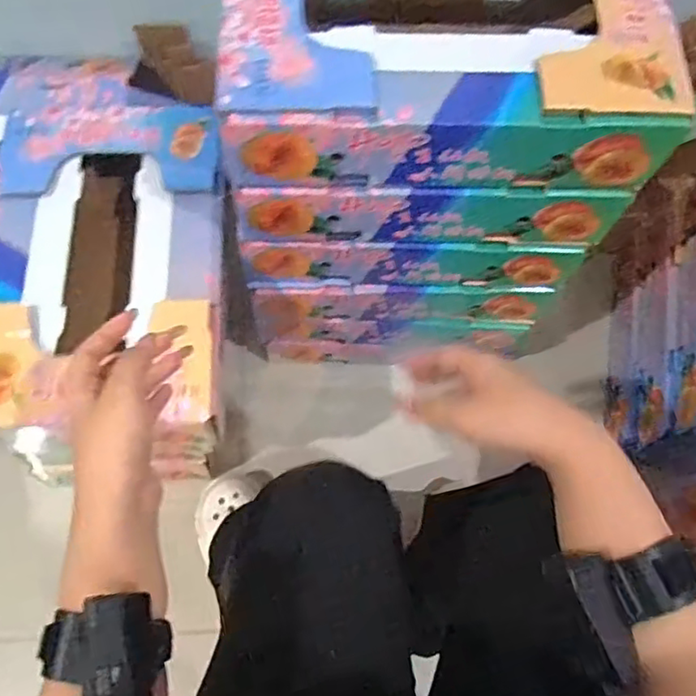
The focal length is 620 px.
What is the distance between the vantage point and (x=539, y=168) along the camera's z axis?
599mm

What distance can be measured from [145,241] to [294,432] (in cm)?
41.3

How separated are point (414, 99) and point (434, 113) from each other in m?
0.02

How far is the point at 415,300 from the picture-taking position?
2.671ft

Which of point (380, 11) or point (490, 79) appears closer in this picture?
point (490, 79)

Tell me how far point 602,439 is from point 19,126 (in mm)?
725

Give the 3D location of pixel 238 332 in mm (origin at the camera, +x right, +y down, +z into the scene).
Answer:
(-188, -22, 1056)

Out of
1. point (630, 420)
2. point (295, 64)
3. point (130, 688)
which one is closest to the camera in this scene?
point (130, 688)

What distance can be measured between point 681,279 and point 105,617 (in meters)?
0.89

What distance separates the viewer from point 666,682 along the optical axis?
12.87 inches

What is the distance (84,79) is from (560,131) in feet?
2.28

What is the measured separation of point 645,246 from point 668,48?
0.57 metres

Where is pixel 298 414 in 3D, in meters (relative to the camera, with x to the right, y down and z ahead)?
(-0.081, 0.109, 0.991)

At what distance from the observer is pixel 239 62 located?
21.01 inches

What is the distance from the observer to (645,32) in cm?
56.8

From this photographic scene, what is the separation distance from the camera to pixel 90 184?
28.93 inches

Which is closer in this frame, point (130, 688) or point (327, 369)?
point (130, 688)

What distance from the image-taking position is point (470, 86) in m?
0.55

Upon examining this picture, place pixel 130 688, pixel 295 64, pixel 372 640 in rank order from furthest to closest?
pixel 295 64 > pixel 372 640 > pixel 130 688

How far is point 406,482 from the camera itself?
0.99 meters

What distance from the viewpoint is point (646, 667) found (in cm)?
33.4

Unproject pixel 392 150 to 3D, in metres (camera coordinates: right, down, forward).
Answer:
(0.038, -0.171, 0.566)

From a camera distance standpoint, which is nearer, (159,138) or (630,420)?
(159,138)
